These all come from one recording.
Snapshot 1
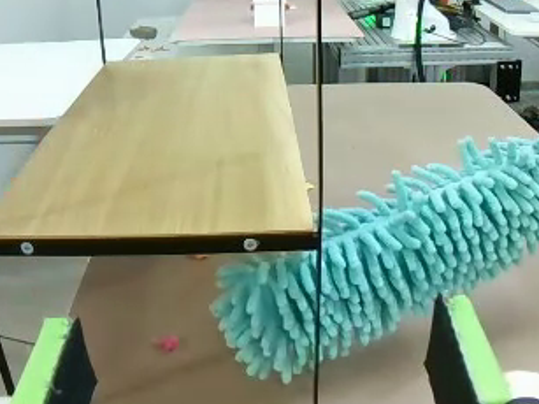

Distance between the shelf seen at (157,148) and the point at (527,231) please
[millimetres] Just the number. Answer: 268
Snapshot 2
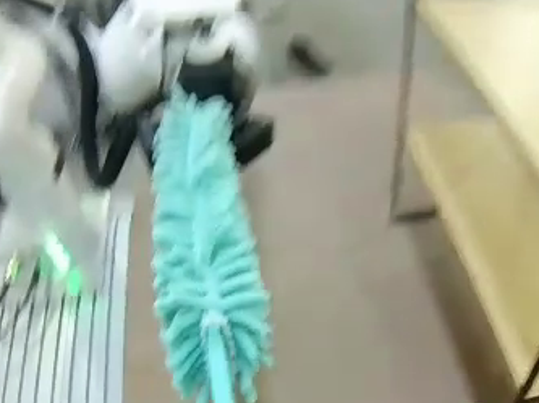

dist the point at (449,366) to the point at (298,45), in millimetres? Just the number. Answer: 2188
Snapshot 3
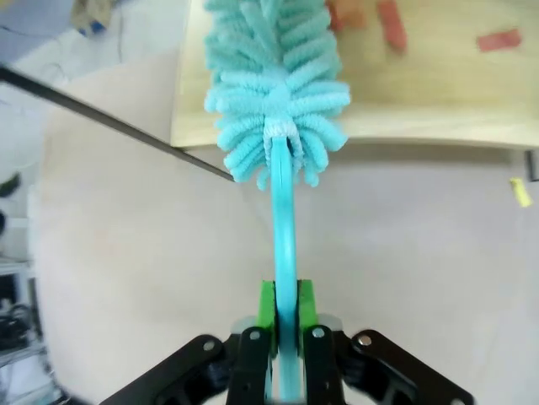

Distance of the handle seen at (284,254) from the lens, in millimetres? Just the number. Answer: 127
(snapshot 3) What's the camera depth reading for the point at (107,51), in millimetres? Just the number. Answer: 1525
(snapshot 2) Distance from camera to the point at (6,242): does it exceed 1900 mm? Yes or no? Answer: No
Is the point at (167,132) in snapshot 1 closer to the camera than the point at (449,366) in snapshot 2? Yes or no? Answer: Yes
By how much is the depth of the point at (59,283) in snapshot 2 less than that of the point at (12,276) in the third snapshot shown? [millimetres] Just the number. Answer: 486
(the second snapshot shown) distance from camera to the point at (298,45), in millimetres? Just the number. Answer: 2633
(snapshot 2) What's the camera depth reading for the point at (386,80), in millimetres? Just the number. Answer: 1064
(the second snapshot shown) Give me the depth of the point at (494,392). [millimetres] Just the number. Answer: 603
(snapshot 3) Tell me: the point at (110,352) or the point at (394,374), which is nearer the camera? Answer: point at (394,374)
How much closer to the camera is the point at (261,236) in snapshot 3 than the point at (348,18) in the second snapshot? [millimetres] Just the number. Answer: 2389
